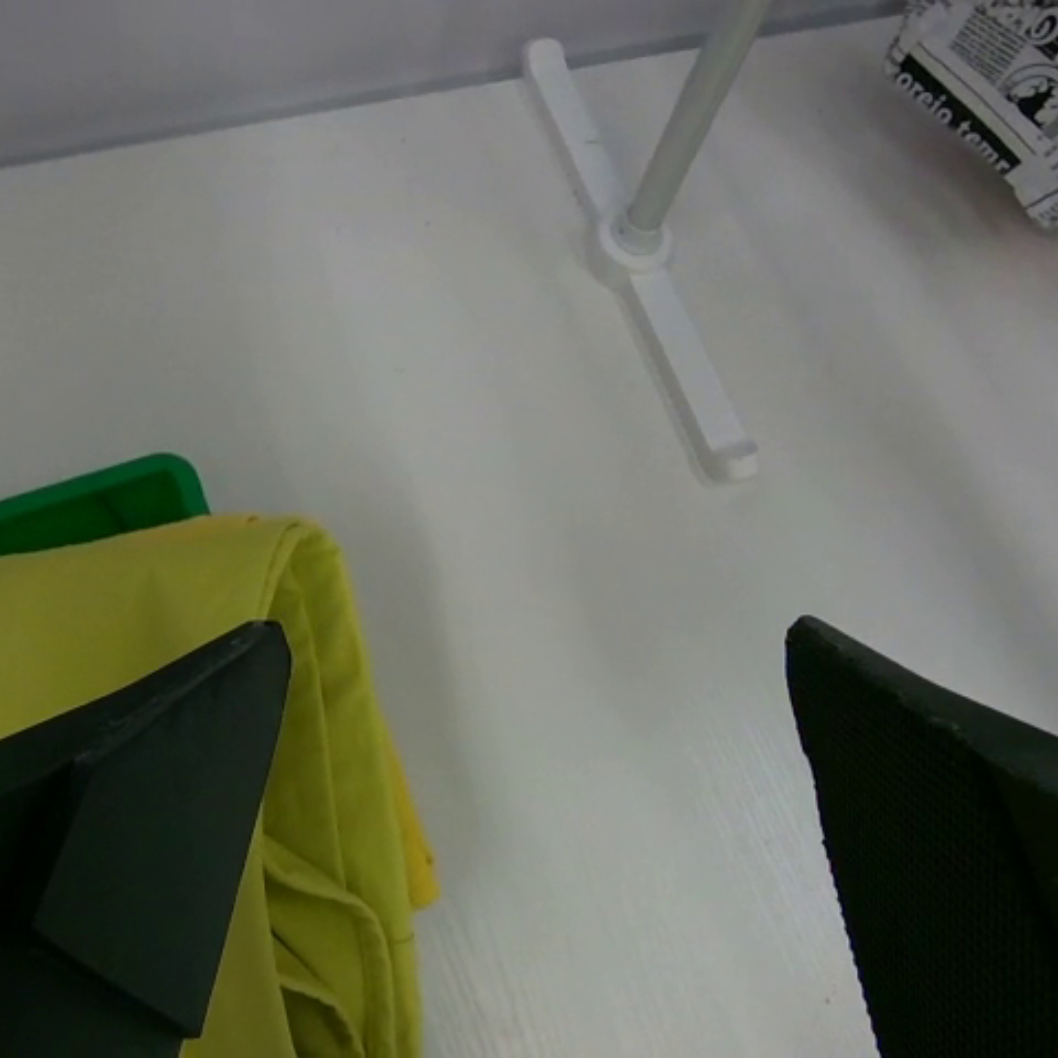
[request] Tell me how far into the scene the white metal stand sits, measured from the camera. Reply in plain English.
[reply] 0.584 m.
